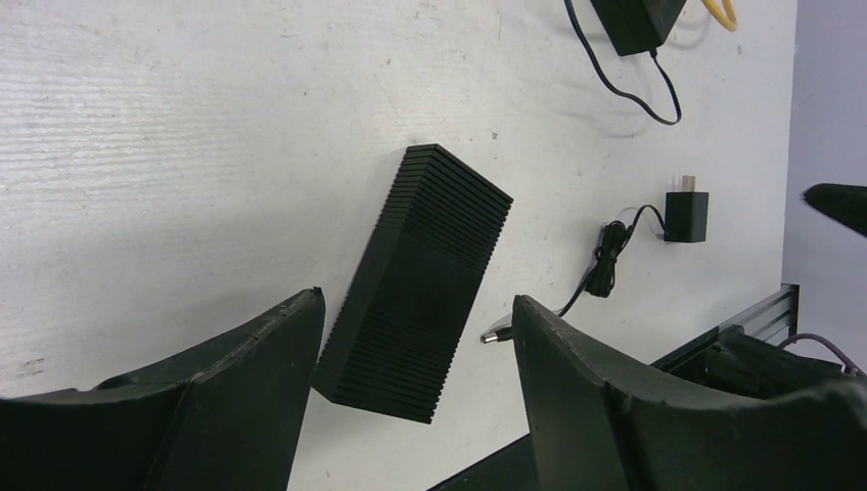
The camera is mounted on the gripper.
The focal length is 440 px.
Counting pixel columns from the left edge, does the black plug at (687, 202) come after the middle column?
Yes.
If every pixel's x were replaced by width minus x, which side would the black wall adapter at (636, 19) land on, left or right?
Left.
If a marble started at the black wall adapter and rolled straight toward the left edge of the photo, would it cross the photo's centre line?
Yes.
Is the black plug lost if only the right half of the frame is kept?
No.
